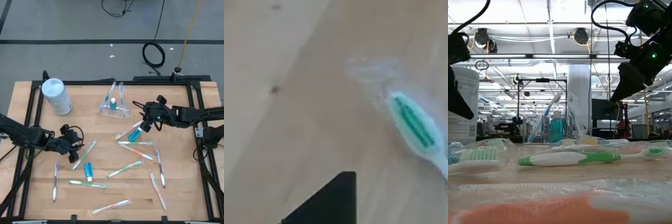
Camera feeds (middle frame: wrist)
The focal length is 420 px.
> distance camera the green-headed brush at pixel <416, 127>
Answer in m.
Approximately 0.18 m.
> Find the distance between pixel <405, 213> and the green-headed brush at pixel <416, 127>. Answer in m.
Approximately 0.04 m.
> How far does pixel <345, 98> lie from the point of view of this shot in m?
Approximately 0.19 m.
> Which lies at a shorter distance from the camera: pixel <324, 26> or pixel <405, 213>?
Pixel <405, 213>.
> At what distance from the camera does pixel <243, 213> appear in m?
Approximately 0.17 m.
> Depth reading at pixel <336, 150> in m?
Approximately 0.18 m.
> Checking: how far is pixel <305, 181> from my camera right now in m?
Approximately 0.17 m.
